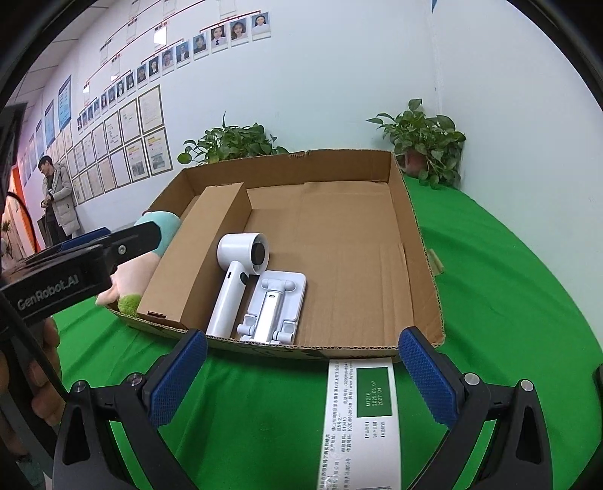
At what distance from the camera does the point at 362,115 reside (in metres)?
1.045

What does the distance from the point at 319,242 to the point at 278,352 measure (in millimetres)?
178

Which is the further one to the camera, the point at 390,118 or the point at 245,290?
the point at 390,118

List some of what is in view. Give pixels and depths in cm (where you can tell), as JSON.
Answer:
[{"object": "green tablecloth", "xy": [509, 302]}, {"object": "white printed package", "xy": [362, 418], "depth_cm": 16.1}]

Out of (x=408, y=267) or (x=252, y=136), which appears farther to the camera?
(x=252, y=136)

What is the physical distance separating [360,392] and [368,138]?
1260 millimetres

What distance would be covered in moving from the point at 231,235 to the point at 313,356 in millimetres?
194

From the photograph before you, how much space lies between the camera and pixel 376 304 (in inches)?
10.48

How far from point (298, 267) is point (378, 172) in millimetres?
270

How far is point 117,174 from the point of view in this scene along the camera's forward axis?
56.82 inches

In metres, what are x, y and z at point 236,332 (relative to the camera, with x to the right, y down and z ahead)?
(-0.081, 0.087, 0.264)

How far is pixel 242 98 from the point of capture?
3.467ft

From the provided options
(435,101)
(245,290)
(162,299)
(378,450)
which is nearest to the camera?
(378,450)

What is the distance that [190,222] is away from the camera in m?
0.319

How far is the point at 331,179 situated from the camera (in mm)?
457

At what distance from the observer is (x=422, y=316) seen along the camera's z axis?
223 millimetres

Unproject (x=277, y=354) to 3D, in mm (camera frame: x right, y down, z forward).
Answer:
(-28, 98, 228)

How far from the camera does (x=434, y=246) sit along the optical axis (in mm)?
435
